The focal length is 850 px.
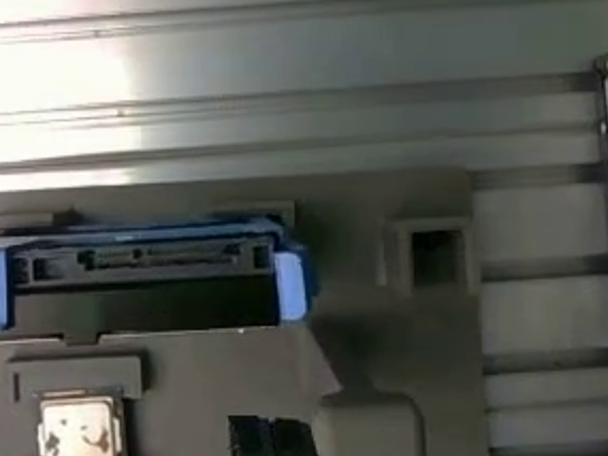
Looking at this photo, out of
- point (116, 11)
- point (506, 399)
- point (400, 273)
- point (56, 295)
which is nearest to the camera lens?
point (56, 295)

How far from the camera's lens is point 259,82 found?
366 millimetres

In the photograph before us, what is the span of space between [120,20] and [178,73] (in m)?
0.035

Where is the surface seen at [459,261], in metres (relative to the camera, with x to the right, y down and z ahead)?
(0.060, 0.012, 0.343)

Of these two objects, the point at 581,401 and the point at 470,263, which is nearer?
the point at 470,263

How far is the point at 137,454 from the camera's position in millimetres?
364

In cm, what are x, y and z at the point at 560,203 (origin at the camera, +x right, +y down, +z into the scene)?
(11.0, -1.2, 38.0)

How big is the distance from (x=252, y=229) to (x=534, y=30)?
0.197 m

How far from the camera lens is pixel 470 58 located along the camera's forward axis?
37.2 centimetres

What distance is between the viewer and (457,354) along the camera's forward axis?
14.80 inches

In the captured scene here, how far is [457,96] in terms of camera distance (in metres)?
0.373

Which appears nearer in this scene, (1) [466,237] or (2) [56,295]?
(2) [56,295]

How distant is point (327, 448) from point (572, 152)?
0.676 feet

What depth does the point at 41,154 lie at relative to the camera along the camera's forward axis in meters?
0.360

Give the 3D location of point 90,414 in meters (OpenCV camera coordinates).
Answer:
(-0.088, 0.077, 0.350)

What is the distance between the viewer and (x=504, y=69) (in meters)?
0.374

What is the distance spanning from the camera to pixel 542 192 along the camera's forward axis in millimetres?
379

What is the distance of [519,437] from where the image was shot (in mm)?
386

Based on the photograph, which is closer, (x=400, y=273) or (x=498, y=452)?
(x=400, y=273)

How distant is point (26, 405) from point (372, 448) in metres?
0.184

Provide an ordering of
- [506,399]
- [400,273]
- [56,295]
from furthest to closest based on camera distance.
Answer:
1. [506,399]
2. [400,273]
3. [56,295]

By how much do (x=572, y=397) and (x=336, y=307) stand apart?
110 millimetres

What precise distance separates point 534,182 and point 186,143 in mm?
152
